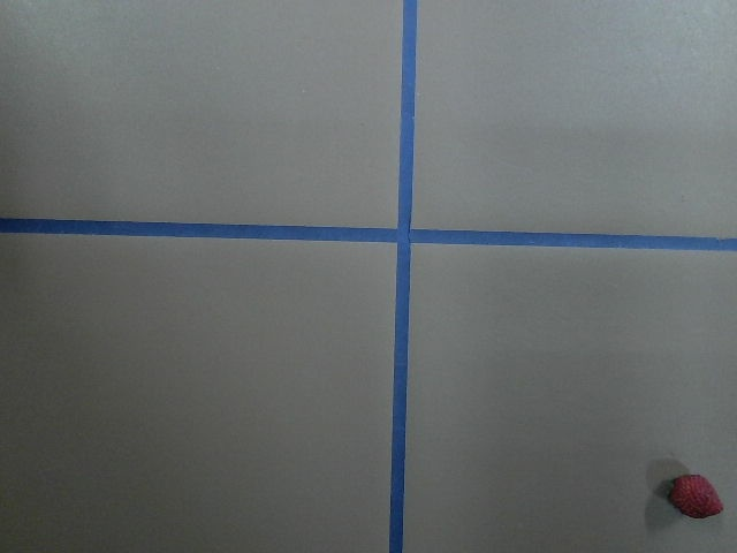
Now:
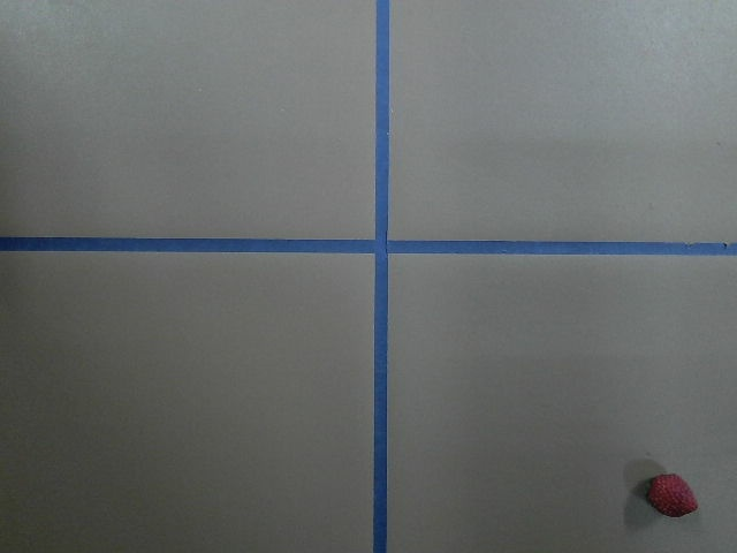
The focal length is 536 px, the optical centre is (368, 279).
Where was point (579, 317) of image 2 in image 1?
[606, 312]
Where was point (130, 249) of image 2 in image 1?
[144, 233]
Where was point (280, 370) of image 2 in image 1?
[297, 361]
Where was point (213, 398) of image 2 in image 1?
[228, 388]
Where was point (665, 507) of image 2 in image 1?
[688, 508]
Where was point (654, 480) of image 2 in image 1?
[678, 481]
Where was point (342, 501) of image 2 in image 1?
[358, 496]
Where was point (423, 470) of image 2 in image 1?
[441, 466]
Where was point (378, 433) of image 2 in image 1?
[396, 428]
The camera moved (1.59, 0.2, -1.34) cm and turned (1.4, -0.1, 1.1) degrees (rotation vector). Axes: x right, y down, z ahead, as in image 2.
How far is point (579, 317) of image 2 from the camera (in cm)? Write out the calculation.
Match in image 1: (606, 312)
Lens distortion: small
Without the rotation = (606, 312) rotated by (-1.4, 0.1, -1.1) degrees = (608, 321)
Disparity in x = 608 - 579 = 29 px
Pixels from centre = 608 - 368 = 240 px
Depth = (focal length * move right - pixels from centre * move ahead) / disparity = (536 * 1.59 - 240 * (-1.34)) / 29 = (852.24 - (-321.6)) / 29 = 1173.84 / 29 = 40.5 cm
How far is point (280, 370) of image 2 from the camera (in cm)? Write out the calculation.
Match in image 1: (297, 361)
Lens distortion: small
Without the rotation = (297, 361) rotated by (-1.4, 0.1, -1.1) degrees = (299, 376)
Disparity in x = 299 - 280 = 19 px
Pixels from centre = 299 - 368 = -69 px
Depth = (focal length * move right - pixels from centre * move ahead) / disparity = (536 * 1.59 - (-69) * (-1.34)) / 19 = (852.24 - 92.46) / 19 = 759.78 / 19 = 40.0 cm
